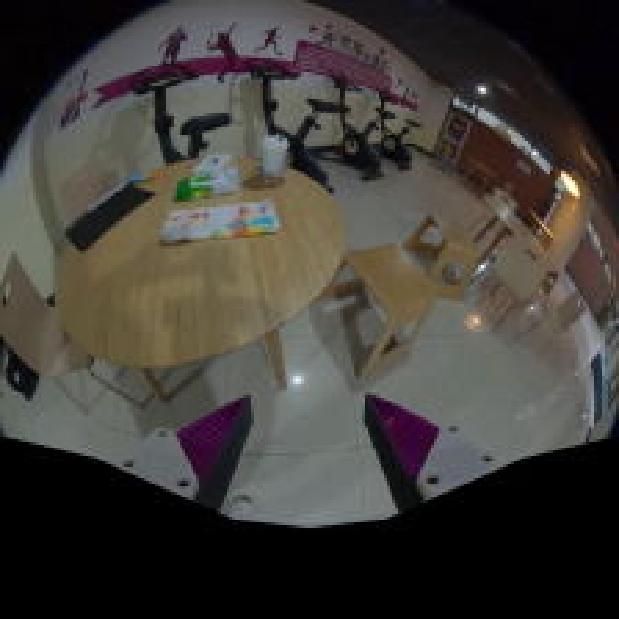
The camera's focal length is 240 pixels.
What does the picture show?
A gripper with purple-sided fingers faces a round wooden table holding a few items, with chairs nearby and exercise bikes along the wall behind.
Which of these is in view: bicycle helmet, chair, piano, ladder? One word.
Chair
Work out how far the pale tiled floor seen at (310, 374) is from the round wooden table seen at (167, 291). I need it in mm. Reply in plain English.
The distance of the pale tiled floor seen at (310, 374) from the round wooden table seen at (167, 291) is about 991 mm.
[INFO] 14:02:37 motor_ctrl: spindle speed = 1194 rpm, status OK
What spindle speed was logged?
1194 rpm
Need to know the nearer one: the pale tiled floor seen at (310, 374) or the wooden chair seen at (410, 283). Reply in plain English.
Out of the pale tiled floor seen at (310, 374) and the wooden chair seen at (410, 283), closest to the camera is the wooden chair.
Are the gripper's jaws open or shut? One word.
Open
